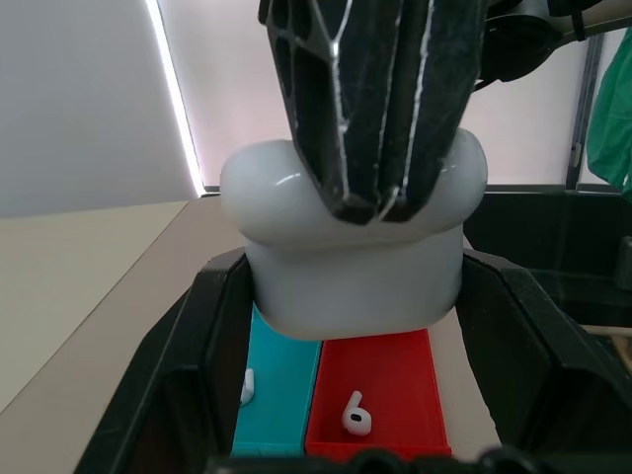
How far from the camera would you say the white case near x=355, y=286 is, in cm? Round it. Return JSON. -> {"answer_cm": 9}
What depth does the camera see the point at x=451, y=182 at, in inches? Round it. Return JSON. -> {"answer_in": 3}
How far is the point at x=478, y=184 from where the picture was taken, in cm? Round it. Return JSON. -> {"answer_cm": 7}
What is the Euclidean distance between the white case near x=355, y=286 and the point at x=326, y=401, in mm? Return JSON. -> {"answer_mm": 195}
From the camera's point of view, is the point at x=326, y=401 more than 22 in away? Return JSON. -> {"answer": false}
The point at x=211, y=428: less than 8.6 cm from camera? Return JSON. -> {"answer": true}
